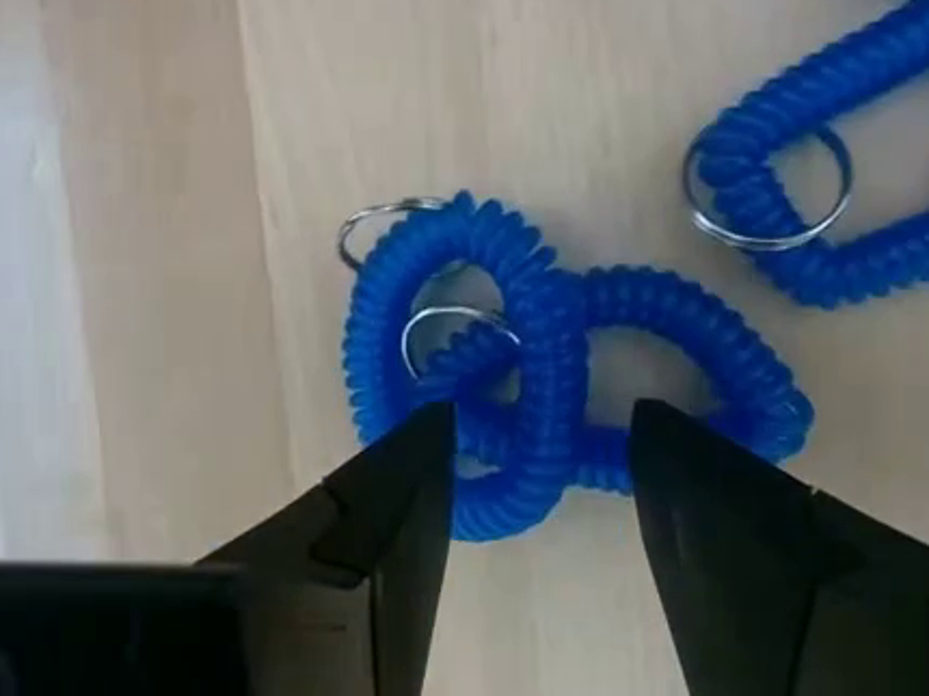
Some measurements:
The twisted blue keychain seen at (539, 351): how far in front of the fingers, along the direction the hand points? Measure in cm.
0.6 cm.

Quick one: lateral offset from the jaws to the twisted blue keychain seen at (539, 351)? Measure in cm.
0.1 cm to the left.

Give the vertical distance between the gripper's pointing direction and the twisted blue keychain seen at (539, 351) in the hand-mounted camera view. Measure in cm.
1.2 cm up.

